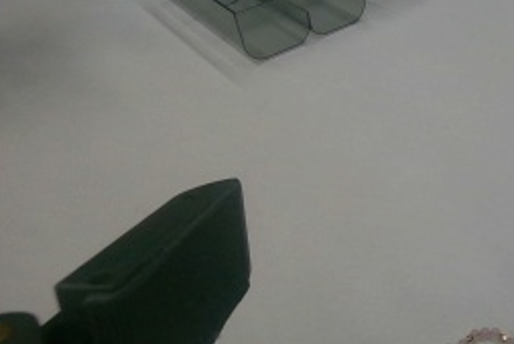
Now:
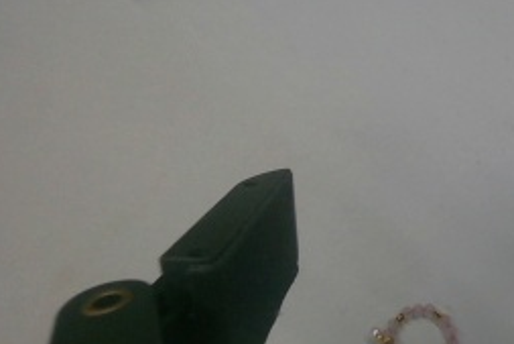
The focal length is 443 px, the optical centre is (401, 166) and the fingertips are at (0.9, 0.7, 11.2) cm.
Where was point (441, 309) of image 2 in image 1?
[506, 333]
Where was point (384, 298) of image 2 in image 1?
[453, 320]
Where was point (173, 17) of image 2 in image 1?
[266, 96]
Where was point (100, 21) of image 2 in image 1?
[206, 97]
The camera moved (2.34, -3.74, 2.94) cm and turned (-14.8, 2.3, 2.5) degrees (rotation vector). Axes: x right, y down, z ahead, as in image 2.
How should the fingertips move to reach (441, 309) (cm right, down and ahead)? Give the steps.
In image 1: (506, 333)
Lens distortion: small
Corrected for the turn = (506, 333) rotated by (14.8, -2.3, -2.5) degrees = (486, 207)
Parallax in y = 207 - 309 = -102 px
Pixels from centre = 207 - 166 = 41 px
Depth = (focal length × move down - pixels from centre × move ahead) / parallax = (443 × (-3.74) - 41 × 2.94) / (-102) = (-1656.82 - 120.54) / (-102) = -1777.36 / (-102) = 17.4 cm
Right of the camera = (x - centre x) × depth / focal length = (441 - 401) × 17.4 / 443 = 1.6 cm
Down from the camera = (y - centre y) × depth / focal length = (309 - 166) × 17.4 / 443 = 5.6 cm
Offset = (right, down, depth) - fingertips = (1.6, 5.6, 17.4) - (0.9, 0.7, 11.2) = (0.7, 4.9, 6.2) cm
Between the fingers? no
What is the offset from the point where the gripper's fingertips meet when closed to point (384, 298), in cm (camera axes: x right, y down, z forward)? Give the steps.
In image 1: (453, 320)
Lens distortion: small
Corrected for the turn = (453, 320) rotated by (14.8, -2.3, -2.5) degrees = (437, 198)
Parallax in y = 198 - 298 = -100 px
Pixels from centre = 198 - 166 = 32 px
Depth = (focal length × move down - pixels from centre × move ahead) / parallax = (443 × (-3.74) - 32 × 2.94) / (-100) = (-1656.82 - 94.08) / (-100) = -1750.9 / (-100) = 17.5 cm
Right of the camera = (x - centre x) × depth / focal length = (384 - 401) × 17.5 / 443 = -0.7 cm
Down from the camera = (y - centre y) × depth / focal length = (298 - 166) × 17.5 / 443 = 5.2 cm
Offset = (right, down, depth) - fingertips = (-0.7, 5.2, 17.5) - (0.9, 0.7, 11.2) = (-1.6, 4.5, 6.3) cm
Between the fingers? no
